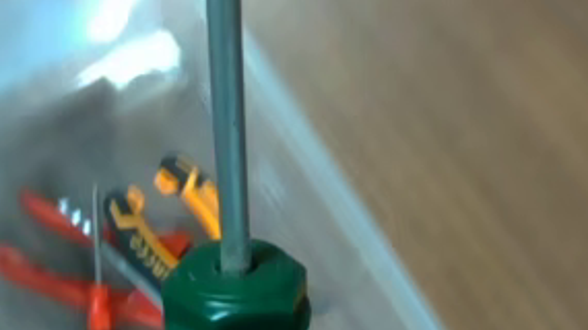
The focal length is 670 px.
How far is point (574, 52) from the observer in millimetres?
394

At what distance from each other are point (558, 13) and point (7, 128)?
31.9 centimetres

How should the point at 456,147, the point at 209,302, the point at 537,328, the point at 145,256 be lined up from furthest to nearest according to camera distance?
1. the point at 456,147
2. the point at 537,328
3. the point at 145,256
4. the point at 209,302

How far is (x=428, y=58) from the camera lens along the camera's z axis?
389mm

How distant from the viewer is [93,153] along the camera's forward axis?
0.364 meters

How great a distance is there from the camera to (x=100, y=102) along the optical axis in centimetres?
37.3

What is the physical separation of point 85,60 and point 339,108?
0.146 meters

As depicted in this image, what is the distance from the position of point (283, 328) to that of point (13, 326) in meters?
0.306

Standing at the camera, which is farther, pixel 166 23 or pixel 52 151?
pixel 166 23

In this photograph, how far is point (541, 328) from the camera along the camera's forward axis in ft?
1.137

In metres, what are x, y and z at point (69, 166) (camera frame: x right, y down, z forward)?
(-0.123, 0.001, 0.361)

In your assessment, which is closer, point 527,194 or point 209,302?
point 209,302

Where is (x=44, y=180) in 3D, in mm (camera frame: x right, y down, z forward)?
(-136, 9, 358)

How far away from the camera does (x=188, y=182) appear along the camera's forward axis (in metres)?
0.332

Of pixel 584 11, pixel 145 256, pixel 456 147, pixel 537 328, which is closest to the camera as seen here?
pixel 145 256

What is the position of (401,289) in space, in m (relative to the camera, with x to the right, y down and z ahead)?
(0.056, 0.066, 0.349)

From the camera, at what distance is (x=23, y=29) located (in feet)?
1.239

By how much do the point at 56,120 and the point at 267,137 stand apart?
0.118 meters

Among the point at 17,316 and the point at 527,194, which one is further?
the point at 527,194

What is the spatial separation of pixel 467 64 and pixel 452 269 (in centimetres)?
11.7

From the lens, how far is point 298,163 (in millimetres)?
367

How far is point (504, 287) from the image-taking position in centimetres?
35.2
